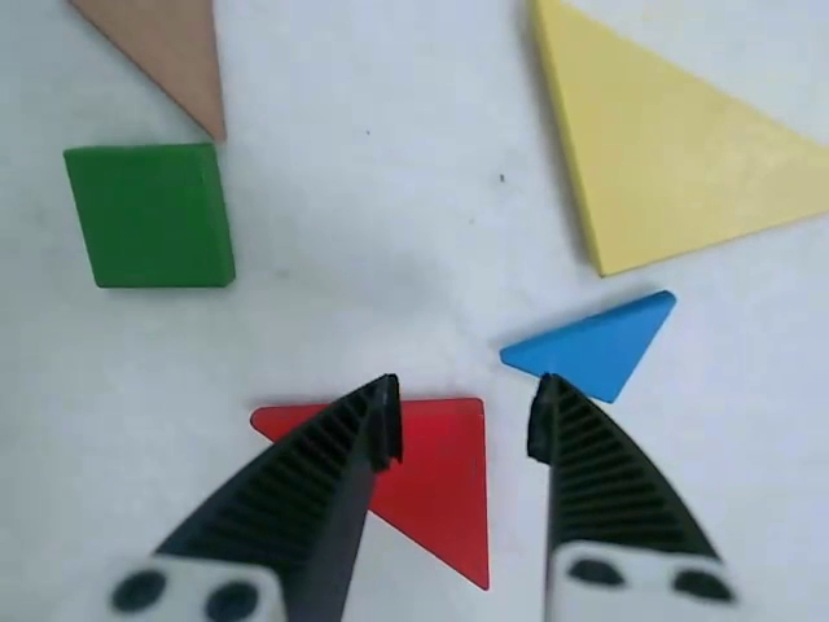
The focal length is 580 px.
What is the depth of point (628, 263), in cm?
14.6
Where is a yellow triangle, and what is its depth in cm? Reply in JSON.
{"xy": [659, 156], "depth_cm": 13.9}
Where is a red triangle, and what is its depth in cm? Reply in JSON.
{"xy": [435, 473], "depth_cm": 17.4}
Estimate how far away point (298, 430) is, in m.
0.11
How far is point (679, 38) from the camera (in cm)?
13.3
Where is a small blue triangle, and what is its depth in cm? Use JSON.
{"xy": [590, 347], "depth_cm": 15.7}
